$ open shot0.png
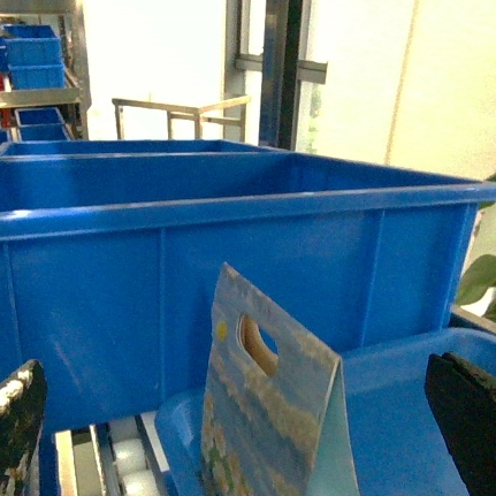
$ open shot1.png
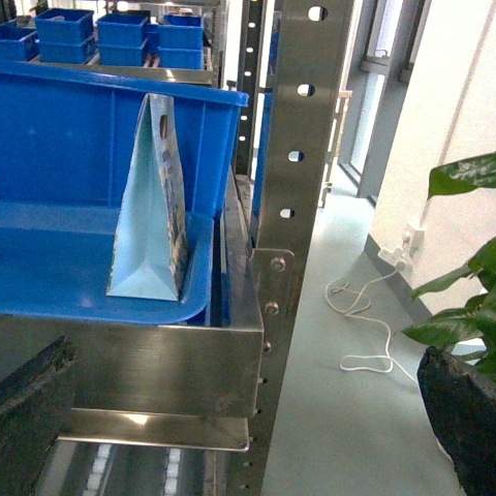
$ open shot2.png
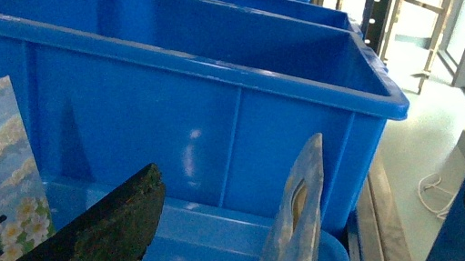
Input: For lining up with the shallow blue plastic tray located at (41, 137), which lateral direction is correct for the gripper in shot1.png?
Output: left
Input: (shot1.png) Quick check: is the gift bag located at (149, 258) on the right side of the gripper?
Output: no
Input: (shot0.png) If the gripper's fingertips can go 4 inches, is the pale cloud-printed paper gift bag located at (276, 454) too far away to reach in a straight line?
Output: yes
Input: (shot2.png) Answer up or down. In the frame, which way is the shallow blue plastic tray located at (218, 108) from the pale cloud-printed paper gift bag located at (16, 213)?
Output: up
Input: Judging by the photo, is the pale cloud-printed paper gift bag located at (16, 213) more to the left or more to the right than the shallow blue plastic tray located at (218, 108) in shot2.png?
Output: left
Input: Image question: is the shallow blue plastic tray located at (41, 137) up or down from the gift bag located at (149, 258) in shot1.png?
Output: up
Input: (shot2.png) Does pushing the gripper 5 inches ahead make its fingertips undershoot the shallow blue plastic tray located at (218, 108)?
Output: yes
